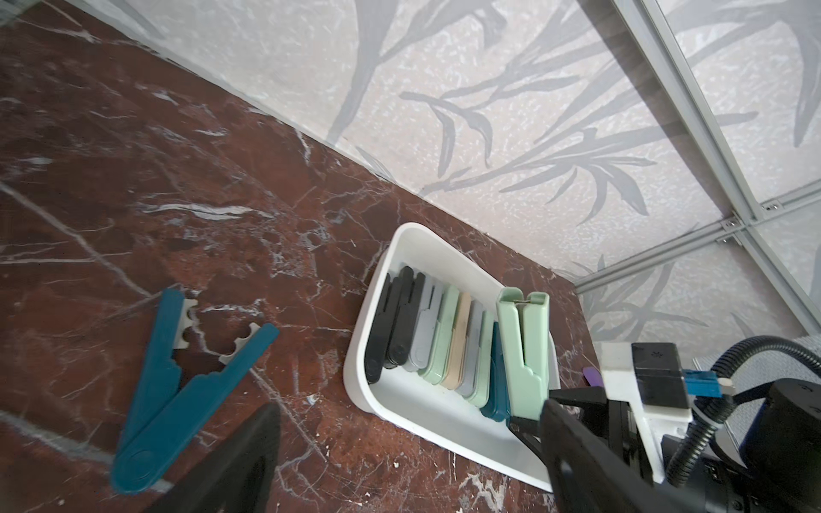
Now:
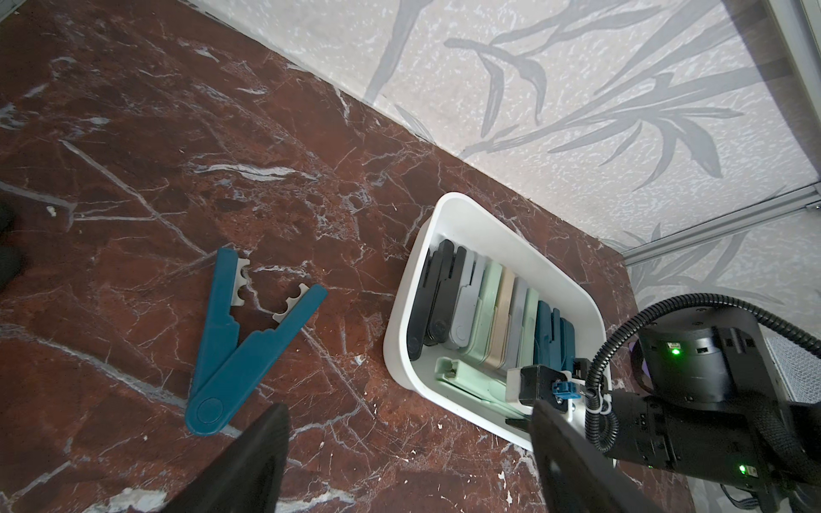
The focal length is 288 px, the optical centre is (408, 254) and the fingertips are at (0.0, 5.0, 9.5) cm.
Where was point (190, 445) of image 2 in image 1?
[115, 507]
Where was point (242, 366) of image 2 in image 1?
[182, 413]
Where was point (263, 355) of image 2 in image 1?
[206, 400]
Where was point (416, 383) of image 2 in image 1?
[376, 407]
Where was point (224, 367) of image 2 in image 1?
[160, 415]
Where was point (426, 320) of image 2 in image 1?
[386, 344]
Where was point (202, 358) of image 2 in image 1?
[135, 407]
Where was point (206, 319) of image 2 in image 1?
[144, 364]
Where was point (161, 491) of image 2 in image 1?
out of view
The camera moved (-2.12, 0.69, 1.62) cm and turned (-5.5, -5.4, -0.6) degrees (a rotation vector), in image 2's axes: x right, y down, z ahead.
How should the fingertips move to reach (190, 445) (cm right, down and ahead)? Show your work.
In image 1: (115, 507)
Lens distortion: small
Without the rotation = (115, 507) rotated by (5.5, 5.4, 0.6) degrees = (181, 442)
Shift in x = 181 - 190 = -9 px, too small to triangulate
Estimated depth ≈ 22.0 cm
Right of the camera ≈ -16.7 cm
Down from the camera ≈ 13.7 cm
Offset = (right, down, depth) - fingertips = (-16.7, 13.7, 22.0) - (0.0, 5.0, 9.5) = (-16.7, 8.7, 12.5) cm
If I closed now, would that point be between the fingertips? no
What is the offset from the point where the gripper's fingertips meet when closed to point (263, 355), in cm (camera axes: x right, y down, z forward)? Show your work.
In image 1: (206, 400)
Lens distortion: small, but non-square pixels can throw off triangulation
Estimated depth ≈ 24.4 cm
Right of the camera ≈ -12.3 cm
Down from the camera ≈ 8.0 cm
Offset = (right, down, depth) - fingertips = (-12.3, 8.0, 24.4) - (0.0, 5.0, 9.5) = (-12.3, 3.0, 14.9) cm
If I closed now, would that point be between the fingertips? no
